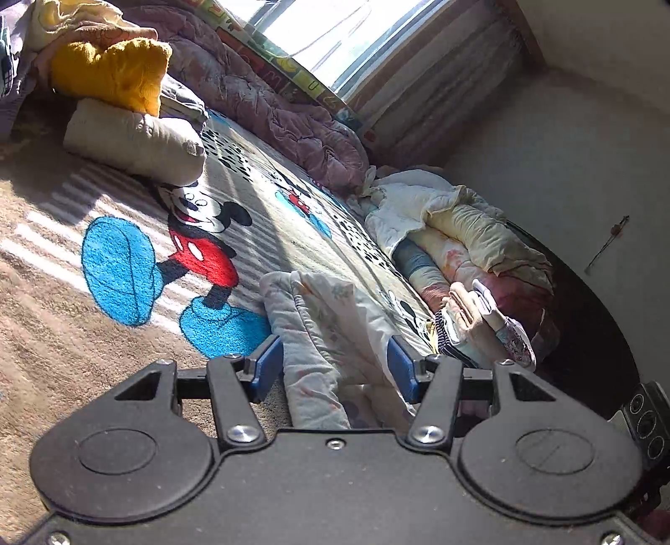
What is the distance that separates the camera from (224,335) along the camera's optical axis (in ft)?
0.833

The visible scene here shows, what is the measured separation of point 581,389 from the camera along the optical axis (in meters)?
0.903

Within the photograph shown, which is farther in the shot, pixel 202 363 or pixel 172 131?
pixel 172 131

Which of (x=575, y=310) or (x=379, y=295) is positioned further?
(x=575, y=310)

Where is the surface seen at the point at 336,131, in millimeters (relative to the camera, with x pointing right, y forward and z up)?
(1, 1553, 739)

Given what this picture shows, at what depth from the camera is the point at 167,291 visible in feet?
0.777

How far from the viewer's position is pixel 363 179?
1.548m

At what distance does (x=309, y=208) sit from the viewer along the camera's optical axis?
87.1 centimetres

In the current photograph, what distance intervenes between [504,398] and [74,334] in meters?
0.218

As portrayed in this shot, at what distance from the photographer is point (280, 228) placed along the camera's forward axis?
0.552 metres

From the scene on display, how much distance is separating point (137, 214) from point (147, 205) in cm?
2.8

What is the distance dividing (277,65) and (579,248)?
1.822 meters

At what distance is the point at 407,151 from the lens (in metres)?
1.912

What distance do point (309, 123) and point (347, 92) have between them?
401 millimetres

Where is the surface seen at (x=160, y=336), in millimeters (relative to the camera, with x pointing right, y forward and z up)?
(-129, 198, -48)

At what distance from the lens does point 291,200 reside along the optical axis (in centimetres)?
80.8

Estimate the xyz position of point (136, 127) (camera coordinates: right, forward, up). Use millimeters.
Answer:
(-239, 288, 170)

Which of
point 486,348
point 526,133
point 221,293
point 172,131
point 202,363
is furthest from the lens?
point 526,133

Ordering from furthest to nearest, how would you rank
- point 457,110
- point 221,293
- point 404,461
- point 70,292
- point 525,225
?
point 457,110 → point 525,225 → point 221,293 → point 70,292 → point 404,461

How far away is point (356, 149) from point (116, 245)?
154.3 cm

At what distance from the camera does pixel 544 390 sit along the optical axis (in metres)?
0.069

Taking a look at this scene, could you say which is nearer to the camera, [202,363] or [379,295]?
[202,363]

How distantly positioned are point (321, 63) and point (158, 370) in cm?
184.6
